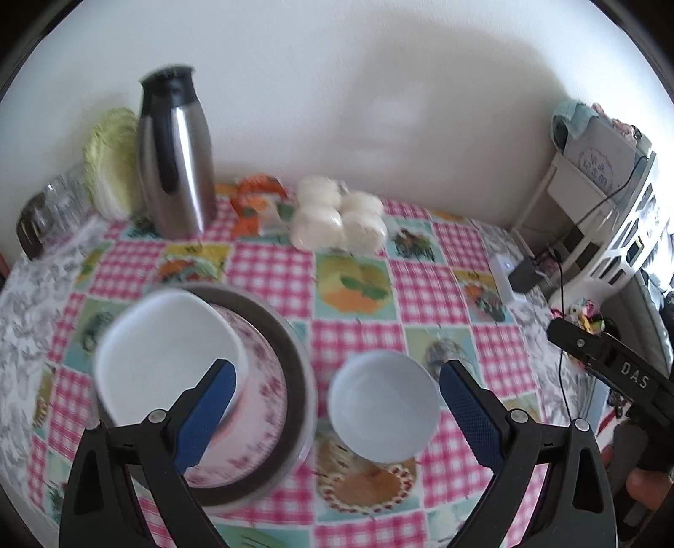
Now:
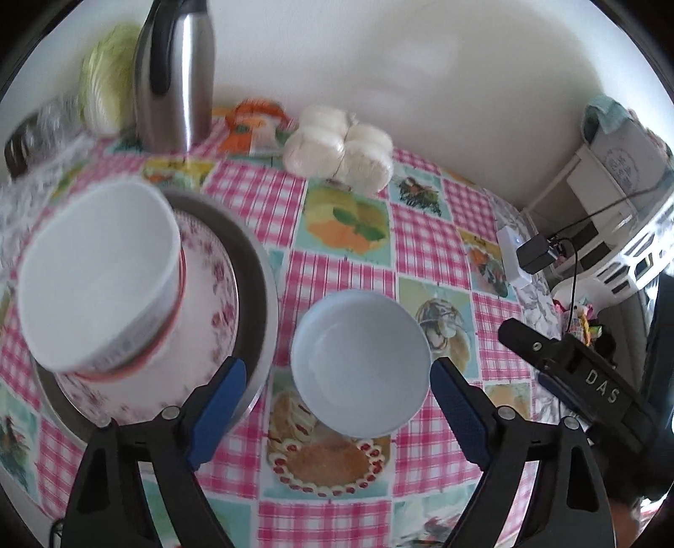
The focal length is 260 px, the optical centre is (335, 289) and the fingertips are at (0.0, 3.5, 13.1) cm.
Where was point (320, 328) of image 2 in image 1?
[348, 384]
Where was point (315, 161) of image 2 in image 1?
[319, 236]
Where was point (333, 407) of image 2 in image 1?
[367, 443]
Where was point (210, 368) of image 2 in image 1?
[266, 427]
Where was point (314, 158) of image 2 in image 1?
[317, 234]
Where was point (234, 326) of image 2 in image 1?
[283, 395]
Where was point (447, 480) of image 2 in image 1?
[470, 488]
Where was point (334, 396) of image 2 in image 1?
[366, 435]
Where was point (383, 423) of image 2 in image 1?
[407, 450]
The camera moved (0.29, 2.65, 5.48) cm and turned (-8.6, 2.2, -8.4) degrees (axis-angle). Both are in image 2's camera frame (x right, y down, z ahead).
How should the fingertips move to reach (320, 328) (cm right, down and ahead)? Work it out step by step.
Same point in image 1: (348, 384)
Lens distortion: too large to triangulate
Depth by eye ≈ 20.2 cm
Right of the camera = (x − centre x) × depth ÷ focal length = (320 − 335) × 20.2 ÷ 260 = -1.2 cm
Down from the camera = (y − centre y) × depth ÷ focal length = (328 − 289) × 20.2 ÷ 260 = 3.0 cm
Offset = (right, down, depth) − fingertips = (-1.2, 3.0, 20.2) − (0.0, 3.5, 13.1) = (-1.2, -0.5, 7.1) cm
If I closed now, would that point be between the fingertips? no
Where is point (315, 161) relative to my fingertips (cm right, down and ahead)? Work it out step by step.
Same point in image 1: (319, 236)
Lens distortion: too large to triangulate
Depth by eye ≈ 29.4 cm
Right of the camera ≈ -2.5 cm
Down from the camera ≈ -16.0 cm
Offset = (right, down, depth) − fingertips = (-2.5, -16.0, 29.4) − (0.0, 3.5, 13.1) = (-2.5, -19.5, 16.3) cm
If I closed now, would that point be between the fingertips? no
